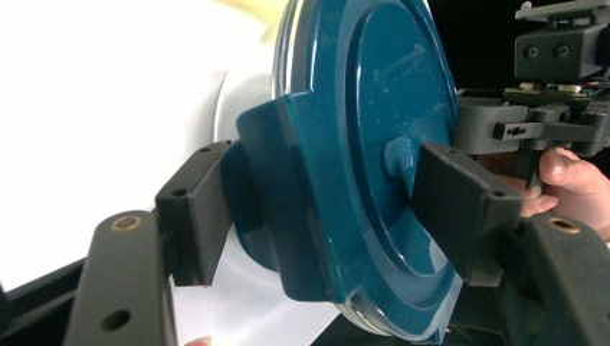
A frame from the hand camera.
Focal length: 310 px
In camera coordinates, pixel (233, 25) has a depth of sixteen centimetres.
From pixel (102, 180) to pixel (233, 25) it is eleven centimetres.
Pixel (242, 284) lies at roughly thirteen centimetres from the camera.
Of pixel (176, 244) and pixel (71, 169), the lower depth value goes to pixel (176, 244).
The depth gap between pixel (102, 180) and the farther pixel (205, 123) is three centimetres.
